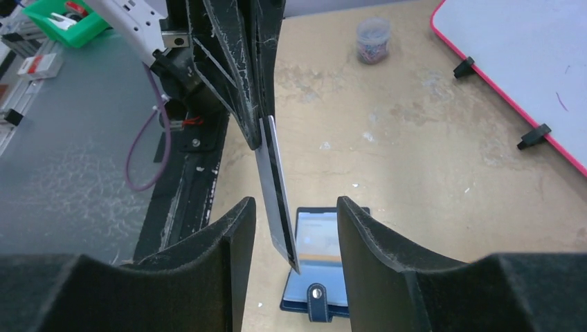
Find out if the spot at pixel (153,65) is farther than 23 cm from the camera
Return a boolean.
True
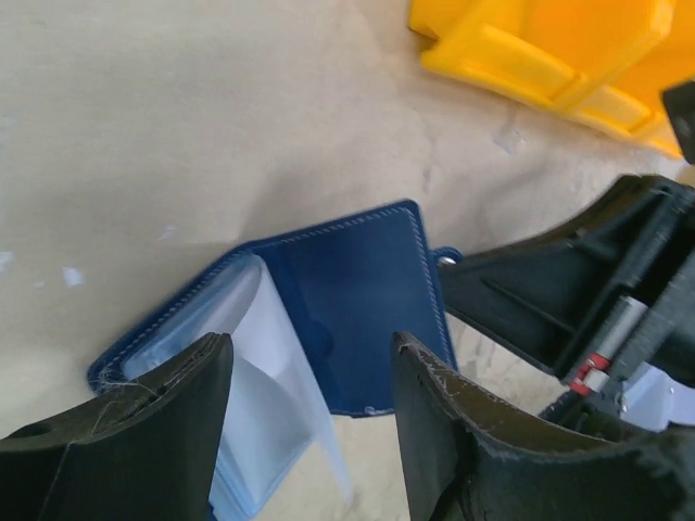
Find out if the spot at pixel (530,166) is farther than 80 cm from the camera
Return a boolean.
False
